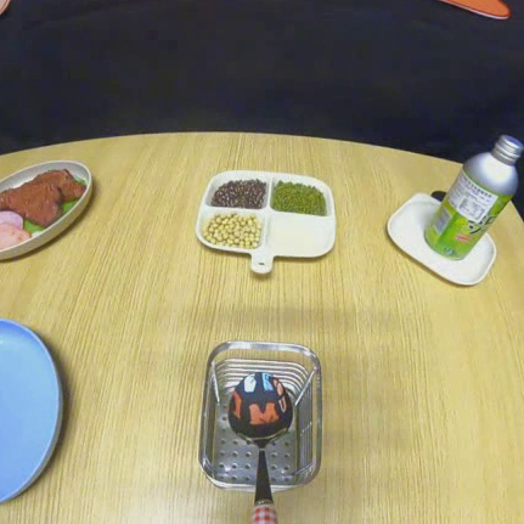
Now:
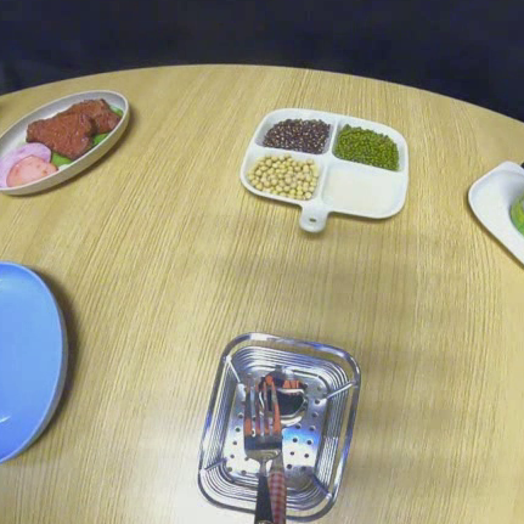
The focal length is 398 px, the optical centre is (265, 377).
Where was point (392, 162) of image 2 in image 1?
[320, 208]
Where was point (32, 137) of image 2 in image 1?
[3, 206]
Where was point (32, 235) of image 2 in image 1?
[14, 296]
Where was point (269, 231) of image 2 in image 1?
[225, 278]
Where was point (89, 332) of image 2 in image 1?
[78, 377]
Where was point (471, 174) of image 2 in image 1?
[388, 209]
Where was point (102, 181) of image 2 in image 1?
[74, 246]
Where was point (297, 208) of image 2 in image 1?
[247, 256]
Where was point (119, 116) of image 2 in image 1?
[83, 185]
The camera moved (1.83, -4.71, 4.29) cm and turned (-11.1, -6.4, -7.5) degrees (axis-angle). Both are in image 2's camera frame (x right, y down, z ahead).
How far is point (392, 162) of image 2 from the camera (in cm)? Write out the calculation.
In image 1: (320, 208)
Lens distortion: too large to triangulate
Depth by eye ≈ 31.8 cm
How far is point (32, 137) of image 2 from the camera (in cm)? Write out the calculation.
In image 1: (3, 206)
Lens distortion: too large to triangulate
Depth by eye ≈ 34.0 cm
